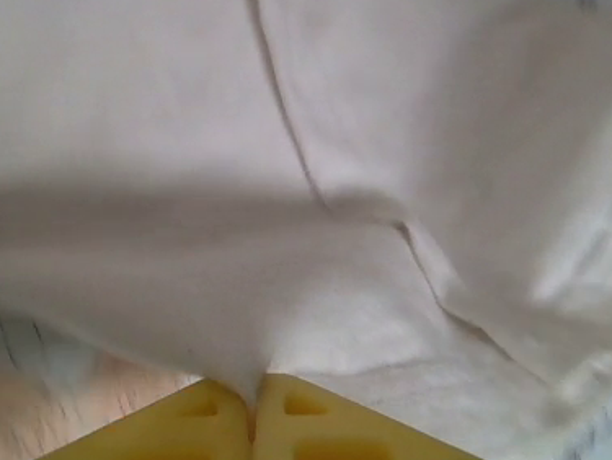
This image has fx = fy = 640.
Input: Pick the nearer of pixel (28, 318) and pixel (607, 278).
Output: Between pixel (28, 318) and pixel (607, 278), the one more in the foreground is pixel (28, 318).
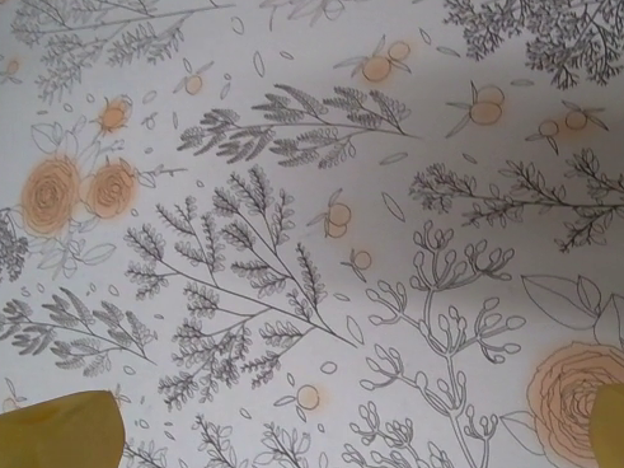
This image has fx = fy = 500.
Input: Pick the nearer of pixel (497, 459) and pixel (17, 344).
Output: Between pixel (497, 459) and pixel (17, 344), the one more in the foreground is pixel (497, 459).
